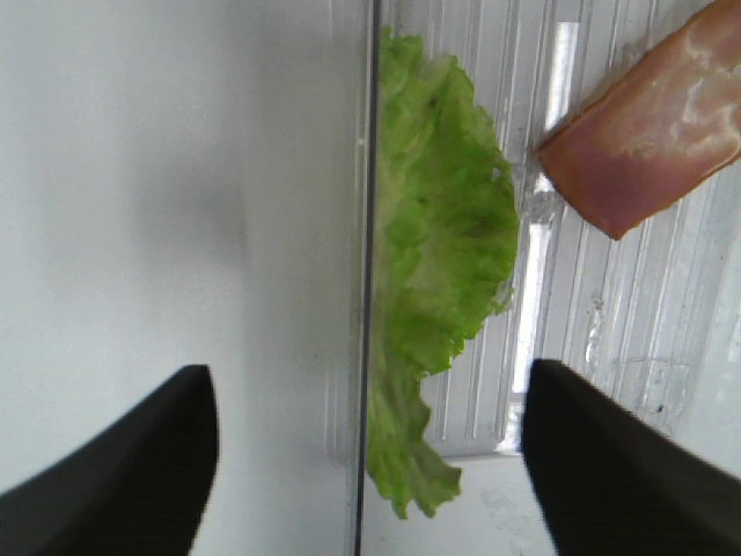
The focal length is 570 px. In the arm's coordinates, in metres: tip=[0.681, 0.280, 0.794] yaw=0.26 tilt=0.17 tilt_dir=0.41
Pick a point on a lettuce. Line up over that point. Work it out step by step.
Lettuce: at (446, 214)
Where the gripper would land: (330, 287)
Offset right in the picture ≈ 0.034 m
Offset up in the picture ≈ 0.025 m
Picture right, in the arm's axes = (cos(yaw), sin(yaw)) = (cos(0.26), sin(0.26)) = (0.966, 0.257)
Picture up, in the arm's axes = (-sin(yaw), cos(yaw)) = (-0.257, 0.966)
Move = offset right × picture right + offset up × picture up = 0.034 × (0.966, 0.257) + 0.025 × (-0.257, 0.966) = (0.026, 0.033) m
Goal = tip + move = (0.681, 0.280) + (0.026, 0.033) = (0.707, 0.313) m
Distance to move = √(0.026² + 0.033²) = 0.042 m
Lined up already (within 0.02 m)? 0.042 ≥ 0.02, so no
